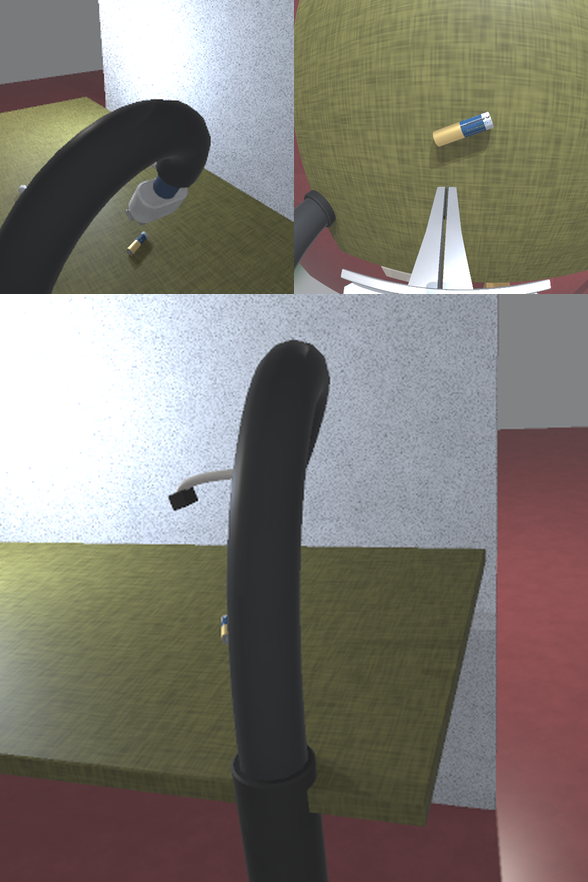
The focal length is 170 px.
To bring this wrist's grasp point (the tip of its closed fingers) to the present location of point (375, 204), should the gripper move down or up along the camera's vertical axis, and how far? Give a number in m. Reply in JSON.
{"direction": "down", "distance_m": 0.065}

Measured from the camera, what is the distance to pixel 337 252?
1.73 m

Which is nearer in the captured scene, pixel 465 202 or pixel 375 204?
pixel 465 202

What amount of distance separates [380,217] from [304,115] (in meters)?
0.23

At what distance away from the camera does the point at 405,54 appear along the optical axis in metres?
0.18

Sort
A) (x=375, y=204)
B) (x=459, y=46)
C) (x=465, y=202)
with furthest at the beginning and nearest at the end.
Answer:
(x=375, y=204) → (x=465, y=202) → (x=459, y=46)

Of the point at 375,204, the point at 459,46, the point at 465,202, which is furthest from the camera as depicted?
the point at 375,204

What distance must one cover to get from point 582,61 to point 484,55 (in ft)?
0.40

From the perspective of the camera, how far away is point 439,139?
18.6 cm

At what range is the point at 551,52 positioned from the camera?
14.5 cm

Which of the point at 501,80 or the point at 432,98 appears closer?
the point at 501,80

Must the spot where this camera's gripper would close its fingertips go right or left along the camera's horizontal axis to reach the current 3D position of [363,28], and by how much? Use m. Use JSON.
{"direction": "left", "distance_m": 0.114}

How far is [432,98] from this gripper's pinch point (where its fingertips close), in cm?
11.1

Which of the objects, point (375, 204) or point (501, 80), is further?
point (375, 204)

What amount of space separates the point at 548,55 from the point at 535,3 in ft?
0.23

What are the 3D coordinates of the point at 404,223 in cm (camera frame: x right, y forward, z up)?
(-6.3, 26.5, -12.8)

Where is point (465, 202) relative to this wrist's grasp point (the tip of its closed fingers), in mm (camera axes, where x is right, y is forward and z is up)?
(28, 106, -47)

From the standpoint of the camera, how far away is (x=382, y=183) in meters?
0.25

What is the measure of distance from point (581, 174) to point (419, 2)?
0.31m

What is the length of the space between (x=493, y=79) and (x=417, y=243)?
0.937 feet

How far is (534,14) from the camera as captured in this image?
0.439 ft

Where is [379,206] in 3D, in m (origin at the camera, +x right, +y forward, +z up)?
(-0.104, 0.265, -0.098)

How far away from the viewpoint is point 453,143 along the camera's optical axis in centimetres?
20.3

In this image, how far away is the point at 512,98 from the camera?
172 mm

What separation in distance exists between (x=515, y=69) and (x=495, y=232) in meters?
0.23

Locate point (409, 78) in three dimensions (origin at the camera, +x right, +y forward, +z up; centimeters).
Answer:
(-3.8, 18.9, 7.9)

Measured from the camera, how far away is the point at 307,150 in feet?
0.88
